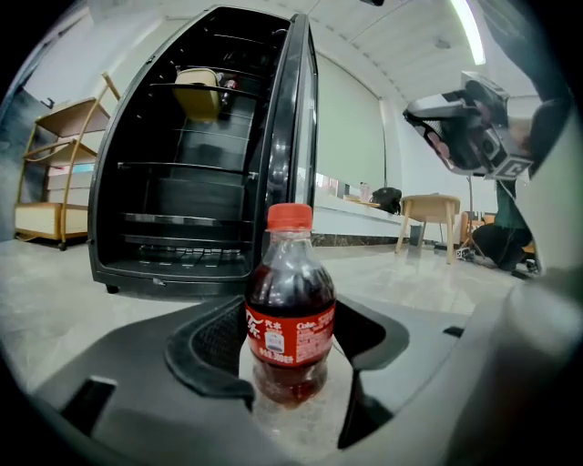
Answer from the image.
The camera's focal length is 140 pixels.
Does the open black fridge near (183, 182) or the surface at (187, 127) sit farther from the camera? surface at (187, 127)
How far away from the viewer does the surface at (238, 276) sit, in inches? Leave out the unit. 9.6
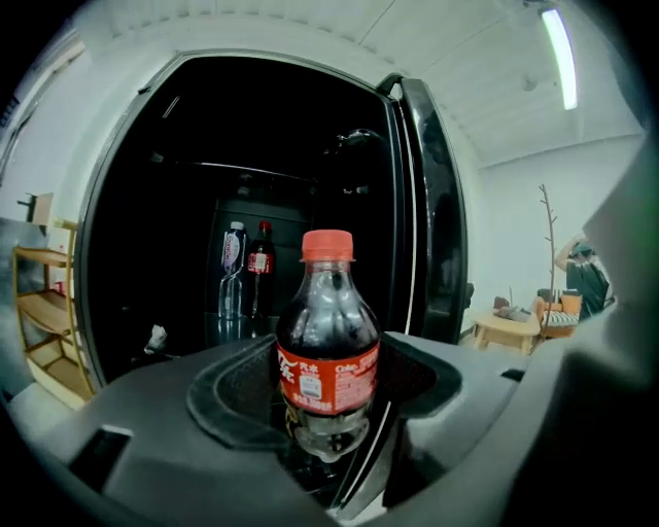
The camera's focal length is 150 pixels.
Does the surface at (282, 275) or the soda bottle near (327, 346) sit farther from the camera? surface at (282, 275)
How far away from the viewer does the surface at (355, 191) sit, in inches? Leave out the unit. 9.5
